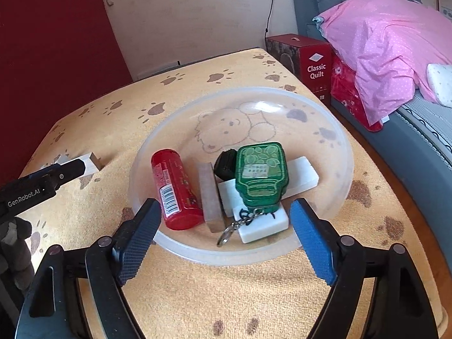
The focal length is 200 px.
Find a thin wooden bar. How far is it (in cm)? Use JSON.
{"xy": [210, 199], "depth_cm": 15.8}
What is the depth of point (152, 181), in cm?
20.8
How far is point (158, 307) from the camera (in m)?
0.12
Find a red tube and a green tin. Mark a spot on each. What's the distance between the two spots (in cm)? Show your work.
Red tube: pixel (177, 189), depth ≈ 17.2 cm
Green tin: pixel (262, 173), depth ≈ 15.4 cm
Gap in the image plane ≈ 7.4 cm
Depth gap = 17.2 - 15.4 = 1.8 cm
Total distance = sqrt(gap in the image plane^2 + depth gap^2) = sqrt(7.4^2 + 1.8^2) = 7.6 cm
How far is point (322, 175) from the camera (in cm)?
18.1
